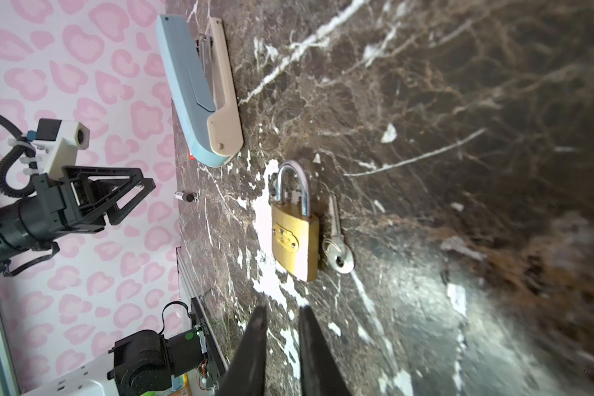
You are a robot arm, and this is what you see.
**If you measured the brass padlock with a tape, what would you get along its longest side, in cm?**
Somewhere around 7.2 centimetres.

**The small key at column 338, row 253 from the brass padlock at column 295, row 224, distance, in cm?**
Just about 3.1 centimetres.

